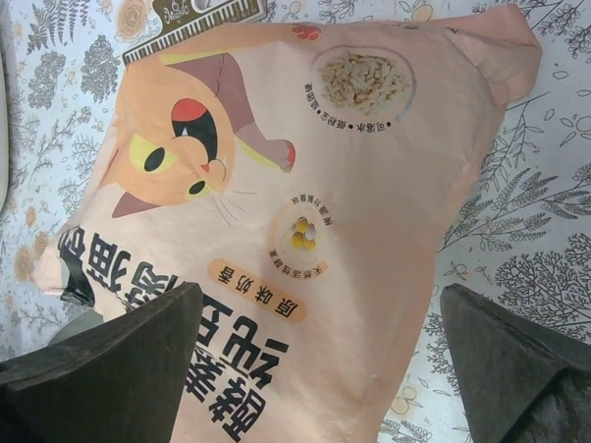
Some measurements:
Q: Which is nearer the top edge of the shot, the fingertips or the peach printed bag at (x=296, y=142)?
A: The peach printed bag at (x=296, y=142)
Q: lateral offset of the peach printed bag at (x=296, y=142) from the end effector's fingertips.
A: Left: 11 mm
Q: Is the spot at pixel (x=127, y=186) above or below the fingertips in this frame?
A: Above
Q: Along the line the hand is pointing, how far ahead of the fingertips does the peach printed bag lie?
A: 76 mm
